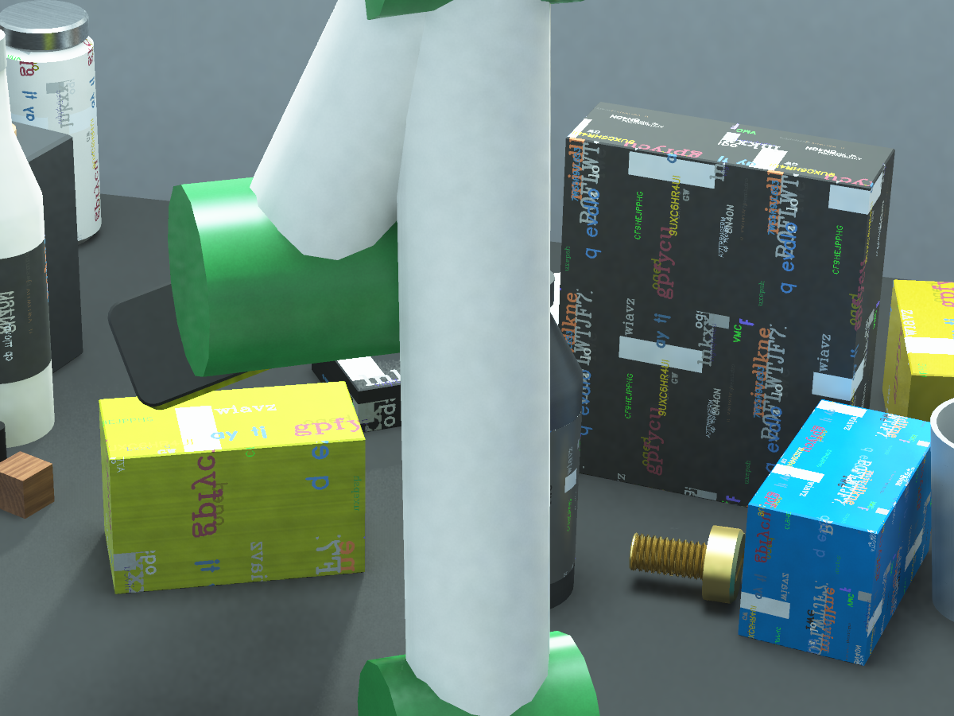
### Looking at this photo, is the box seen at column 715, row 292 farther from the camera than the spot at pixel column 538, row 680? True or false?
True

### Compute the depth of the bolt seen at column 696, row 560 in camera coordinates. Use a full sentence.
The bolt seen at column 696, row 560 has a depth from the camera of 1.38 meters.

### Check whether the spot at pixel column 552, row 77 lies at a greater depth than the spot at pixel column 590, row 706. True or false?
True

### The spot at pixel column 36, row 385 is how far from the camera? Use a full sentence.
Along the camera's viewing axis, the spot at pixel column 36, row 385 is 1.51 meters out.

### How far away from the viewer does the spot at pixel column 163, row 575 sit? Use a full sentence.
From where the picture was taken, the spot at pixel column 163, row 575 is about 1.39 meters away.

### Guess how far the spot at pixel column 592, row 231 is from the lens. Use a full sentence.
From the look of it, the spot at pixel column 592, row 231 is 1.44 meters from the camera.

### Camera distance of the spot at pixel column 67, row 318? Use a full sentence.
From the viewpoint of this photo, the spot at pixel column 67, row 318 is 1.60 meters away.

### How far is the bolt seen at column 696, row 560 from the box seen at column 715, row 292? Use a full sentence.
The distance separating the bolt seen at column 696, row 560 and the box seen at column 715, row 292 is roughly 0.14 meters.

